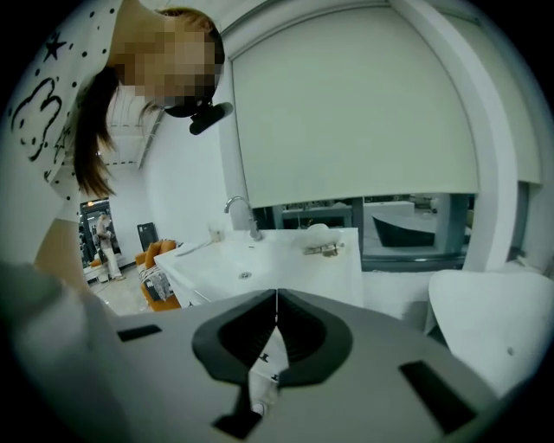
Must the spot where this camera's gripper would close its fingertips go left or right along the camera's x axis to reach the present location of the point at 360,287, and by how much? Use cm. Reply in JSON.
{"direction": "right", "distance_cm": 18.9}

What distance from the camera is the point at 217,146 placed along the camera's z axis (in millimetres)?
850

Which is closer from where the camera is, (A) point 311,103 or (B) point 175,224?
(A) point 311,103

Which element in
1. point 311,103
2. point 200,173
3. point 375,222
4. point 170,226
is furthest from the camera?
point 170,226

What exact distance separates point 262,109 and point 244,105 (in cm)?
21.0

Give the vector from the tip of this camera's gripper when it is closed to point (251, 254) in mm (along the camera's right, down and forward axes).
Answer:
(-125, 117, 534)

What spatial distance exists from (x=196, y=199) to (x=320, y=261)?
1204 mm

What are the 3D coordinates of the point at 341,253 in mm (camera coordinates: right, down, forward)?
(236, 121, 449)

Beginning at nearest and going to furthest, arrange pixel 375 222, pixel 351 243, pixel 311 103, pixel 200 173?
pixel 351 243, pixel 311 103, pixel 200 173, pixel 375 222

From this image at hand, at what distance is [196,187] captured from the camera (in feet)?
3.569

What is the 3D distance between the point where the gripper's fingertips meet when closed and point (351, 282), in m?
0.272

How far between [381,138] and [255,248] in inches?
35.91

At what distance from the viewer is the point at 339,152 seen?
0.656 m

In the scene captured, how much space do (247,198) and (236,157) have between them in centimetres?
34.8

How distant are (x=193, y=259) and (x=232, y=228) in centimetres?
36.6

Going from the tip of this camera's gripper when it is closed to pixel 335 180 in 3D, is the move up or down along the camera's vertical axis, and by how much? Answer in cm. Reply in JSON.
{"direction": "up", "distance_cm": 29.2}

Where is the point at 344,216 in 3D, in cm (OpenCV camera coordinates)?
(69.1, -4.6, 127.6)

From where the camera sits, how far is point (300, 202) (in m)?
0.849

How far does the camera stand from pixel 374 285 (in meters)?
0.676

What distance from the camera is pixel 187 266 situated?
583 millimetres

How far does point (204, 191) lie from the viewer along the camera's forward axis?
1036 mm

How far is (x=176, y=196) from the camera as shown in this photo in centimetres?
138.7

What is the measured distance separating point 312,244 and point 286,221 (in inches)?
44.64

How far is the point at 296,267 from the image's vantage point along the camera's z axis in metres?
0.446

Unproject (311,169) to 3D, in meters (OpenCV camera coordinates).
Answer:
(0.206, -0.320, 0.759)

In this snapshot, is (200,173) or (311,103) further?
(200,173)

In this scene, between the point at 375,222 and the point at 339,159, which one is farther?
the point at 375,222
